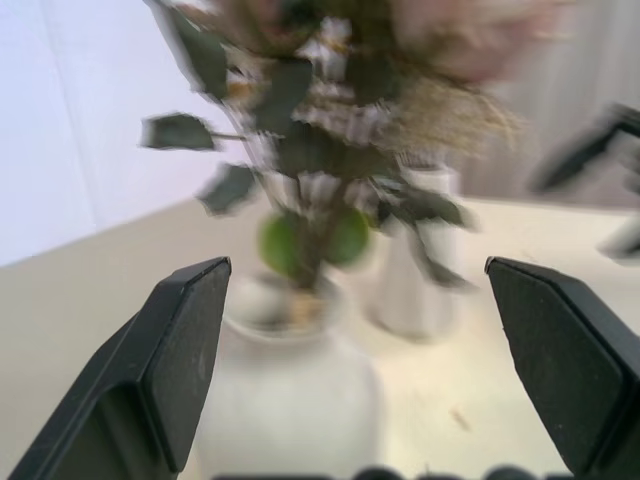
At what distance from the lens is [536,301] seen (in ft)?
0.26

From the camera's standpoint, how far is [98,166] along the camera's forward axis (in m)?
0.62

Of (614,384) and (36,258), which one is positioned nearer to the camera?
(614,384)

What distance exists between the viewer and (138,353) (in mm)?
63

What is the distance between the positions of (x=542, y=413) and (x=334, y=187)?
0.09 metres

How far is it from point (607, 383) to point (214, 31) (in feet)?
0.44

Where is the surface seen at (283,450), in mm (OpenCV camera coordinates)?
(-12, 73, 137)

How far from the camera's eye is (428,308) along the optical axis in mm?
348

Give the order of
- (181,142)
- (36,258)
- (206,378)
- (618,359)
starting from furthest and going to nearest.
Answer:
(36,258), (181,142), (206,378), (618,359)

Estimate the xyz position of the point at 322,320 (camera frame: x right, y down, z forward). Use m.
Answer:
(0.001, 0.031, 0.153)

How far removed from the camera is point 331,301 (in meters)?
0.16

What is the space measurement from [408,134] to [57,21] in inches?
24.45

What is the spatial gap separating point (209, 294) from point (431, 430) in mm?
230

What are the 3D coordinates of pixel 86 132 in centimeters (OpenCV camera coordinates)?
(-34.9, -16.5, 59.1)

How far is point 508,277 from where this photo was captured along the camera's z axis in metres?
0.09

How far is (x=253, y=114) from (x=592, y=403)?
10.6cm

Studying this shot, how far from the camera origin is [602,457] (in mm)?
65

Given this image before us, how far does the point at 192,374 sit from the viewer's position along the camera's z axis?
0.08 m

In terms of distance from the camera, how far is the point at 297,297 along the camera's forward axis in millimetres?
165

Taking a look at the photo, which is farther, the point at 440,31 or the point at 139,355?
the point at 440,31

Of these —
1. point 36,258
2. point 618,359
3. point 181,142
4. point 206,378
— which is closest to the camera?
point 618,359

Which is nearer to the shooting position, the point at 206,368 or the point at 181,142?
the point at 206,368

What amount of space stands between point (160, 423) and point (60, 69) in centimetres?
64.3
